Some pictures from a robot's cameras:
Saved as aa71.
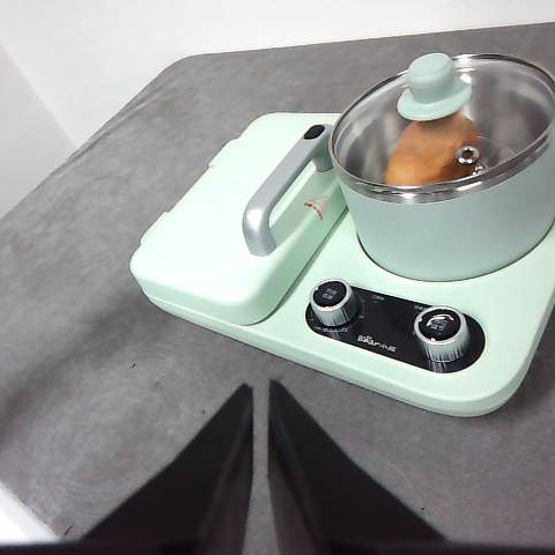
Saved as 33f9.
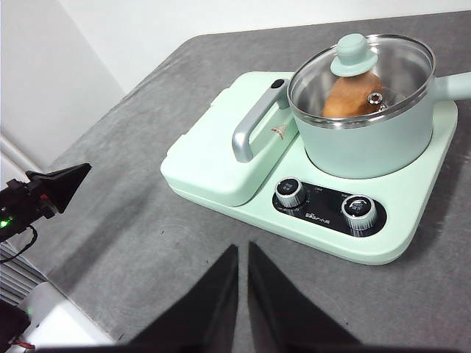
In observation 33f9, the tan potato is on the right.
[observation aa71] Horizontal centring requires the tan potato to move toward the left.
